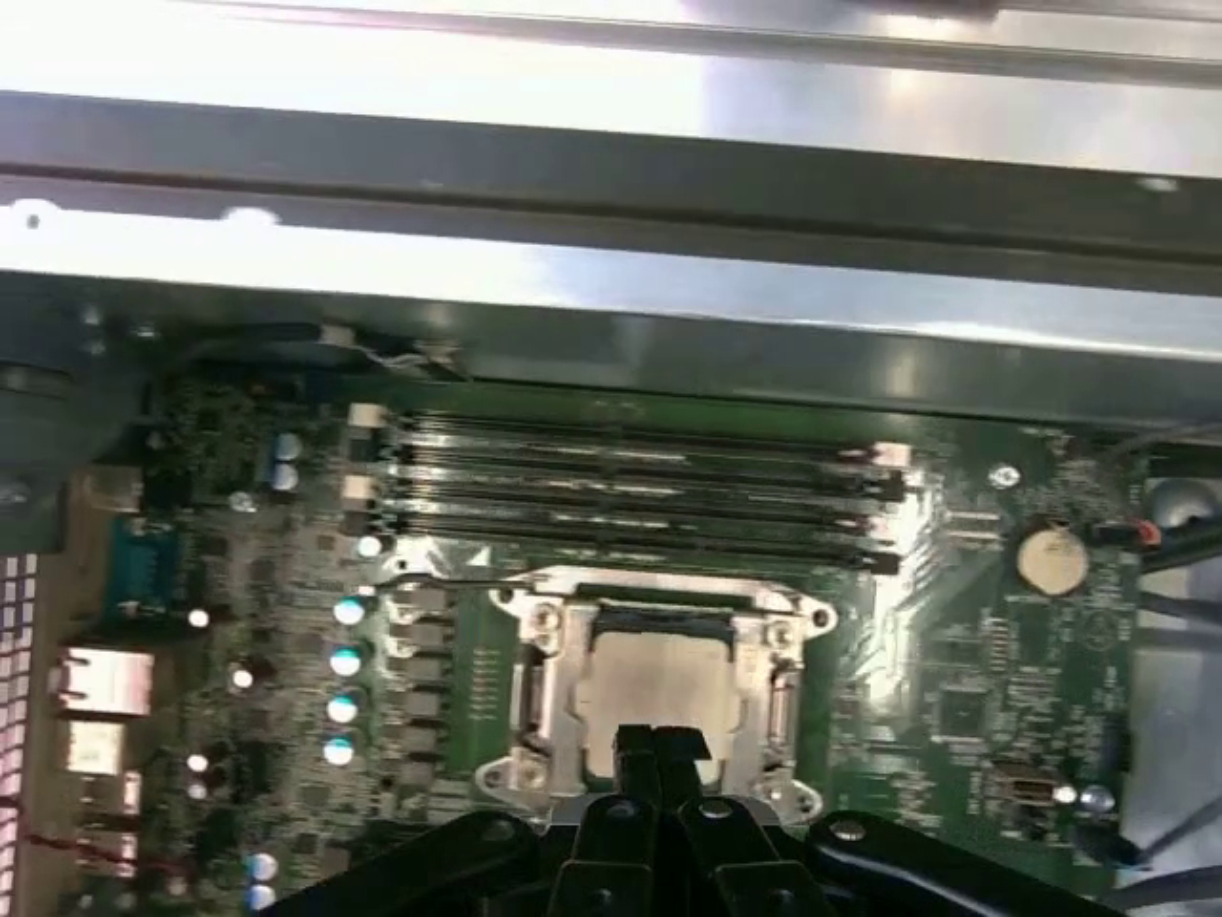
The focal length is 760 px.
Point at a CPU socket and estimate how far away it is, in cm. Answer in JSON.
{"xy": [621, 648], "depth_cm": 22.3}
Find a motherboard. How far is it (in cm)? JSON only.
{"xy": [405, 593], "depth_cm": 23.1}
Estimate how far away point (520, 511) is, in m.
0.231
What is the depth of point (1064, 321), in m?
0.080
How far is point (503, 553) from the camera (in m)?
0.231
